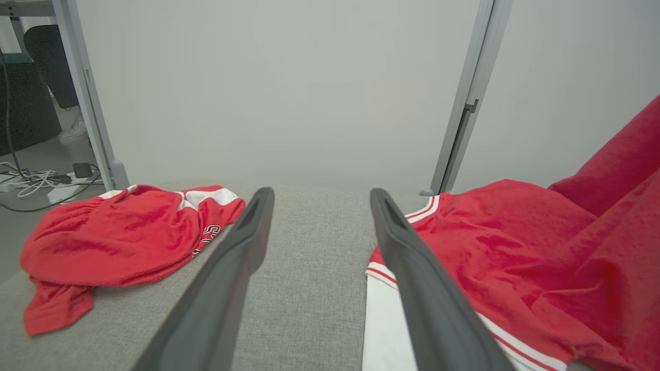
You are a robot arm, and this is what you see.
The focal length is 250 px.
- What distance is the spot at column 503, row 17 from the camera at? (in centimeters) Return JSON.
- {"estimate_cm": 54.0}
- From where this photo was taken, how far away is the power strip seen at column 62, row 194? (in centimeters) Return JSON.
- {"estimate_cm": 99.1}
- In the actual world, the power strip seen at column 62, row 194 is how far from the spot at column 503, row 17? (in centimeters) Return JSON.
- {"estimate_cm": 160.3}
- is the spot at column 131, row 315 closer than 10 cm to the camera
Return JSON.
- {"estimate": false}
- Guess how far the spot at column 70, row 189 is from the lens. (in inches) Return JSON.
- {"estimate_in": 39.9}
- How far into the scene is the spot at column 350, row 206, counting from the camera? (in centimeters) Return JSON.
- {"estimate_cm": 39.1}
